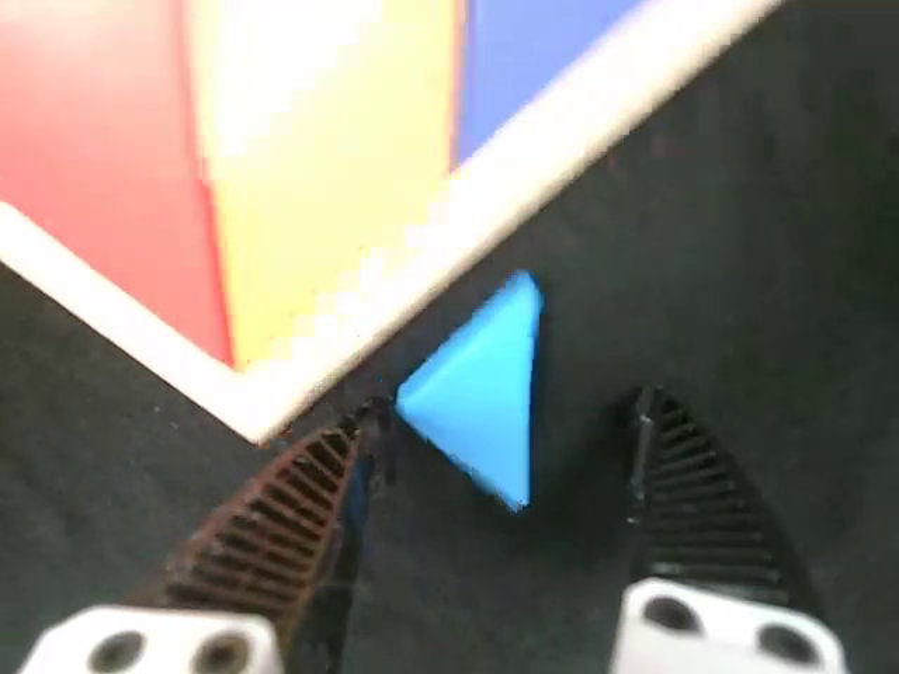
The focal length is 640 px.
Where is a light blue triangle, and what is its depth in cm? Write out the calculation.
Position in the image: (485, 386)
Edge pixels: (401, 383), (530, 391)
Size in the image = sqrt((530 - 401)**2 + (391 - 383)**2) = 129 px
True size ~ 2.5 cm
Distance = focal length * true size / size in the image = 640 * 2.5 / 129 = 12.4 cm
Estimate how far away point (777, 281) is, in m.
0.120
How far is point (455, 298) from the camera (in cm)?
11.9
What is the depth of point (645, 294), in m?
0.121
